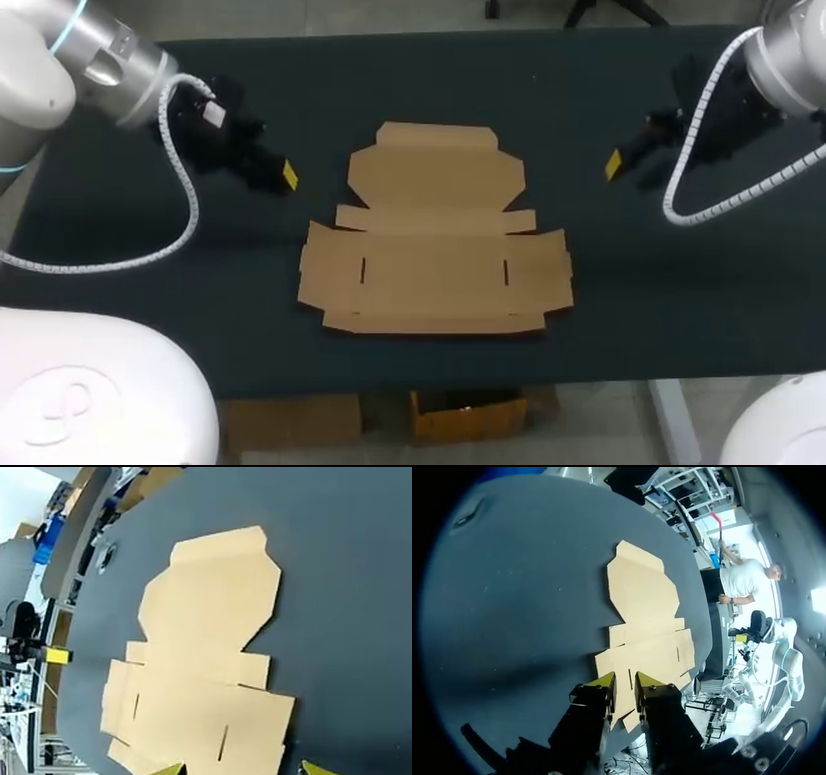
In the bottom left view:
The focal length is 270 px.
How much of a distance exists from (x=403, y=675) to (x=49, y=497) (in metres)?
3.878

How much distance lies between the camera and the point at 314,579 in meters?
0.276

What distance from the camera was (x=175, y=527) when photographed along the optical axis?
0.521m

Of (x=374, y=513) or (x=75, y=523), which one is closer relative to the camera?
(x=374, y=513)

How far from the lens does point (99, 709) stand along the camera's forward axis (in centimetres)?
50.9

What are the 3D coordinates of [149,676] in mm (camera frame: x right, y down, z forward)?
(-93, 86, 416)

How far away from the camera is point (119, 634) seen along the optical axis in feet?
1.733

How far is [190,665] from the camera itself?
1.178ft

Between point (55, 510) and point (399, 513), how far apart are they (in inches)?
139.59

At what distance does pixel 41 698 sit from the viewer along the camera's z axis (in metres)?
1.203

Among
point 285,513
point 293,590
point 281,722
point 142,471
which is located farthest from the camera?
point 142,471

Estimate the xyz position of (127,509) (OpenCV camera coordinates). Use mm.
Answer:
(-689, -975, 2098)

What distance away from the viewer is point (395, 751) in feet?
0.534

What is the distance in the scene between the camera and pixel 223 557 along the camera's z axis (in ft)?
1.267

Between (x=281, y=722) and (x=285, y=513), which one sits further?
(x=285, y=513)

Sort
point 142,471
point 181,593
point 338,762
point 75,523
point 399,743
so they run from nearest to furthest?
point 399,743 → point 338,762 → point 181,593 → point 75,523 → point 142,471

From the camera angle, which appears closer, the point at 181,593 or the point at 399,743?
the point at 399,743

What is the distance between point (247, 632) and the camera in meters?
0.312

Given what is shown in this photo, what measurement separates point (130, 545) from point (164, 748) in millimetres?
504

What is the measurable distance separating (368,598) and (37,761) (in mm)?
1583

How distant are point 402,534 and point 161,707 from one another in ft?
1.265

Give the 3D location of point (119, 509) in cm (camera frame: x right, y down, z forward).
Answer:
(-76.8, -99.5, 212.2)

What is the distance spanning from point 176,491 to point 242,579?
1.237ft
